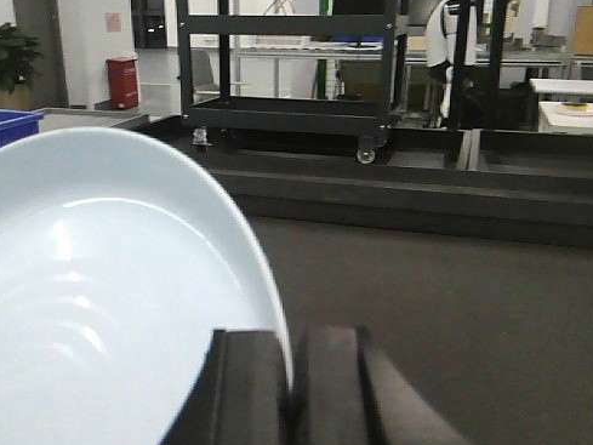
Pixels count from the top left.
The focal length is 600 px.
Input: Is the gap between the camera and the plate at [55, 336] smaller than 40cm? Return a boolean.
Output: true
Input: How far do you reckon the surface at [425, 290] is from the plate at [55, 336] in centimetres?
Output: It comes to 74.4cm.
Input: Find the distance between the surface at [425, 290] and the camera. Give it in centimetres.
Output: Approximately 87.9cm.
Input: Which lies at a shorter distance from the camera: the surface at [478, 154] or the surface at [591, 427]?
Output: The surface at [591, 427] is nearer.
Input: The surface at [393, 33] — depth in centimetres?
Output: It's roughly 150.7cm from the lens.
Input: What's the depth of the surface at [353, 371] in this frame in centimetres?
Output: That's 9.8cm.
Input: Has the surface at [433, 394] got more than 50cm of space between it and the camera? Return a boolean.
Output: true
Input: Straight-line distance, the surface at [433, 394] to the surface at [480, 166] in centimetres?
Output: Looks like 102.7cm.
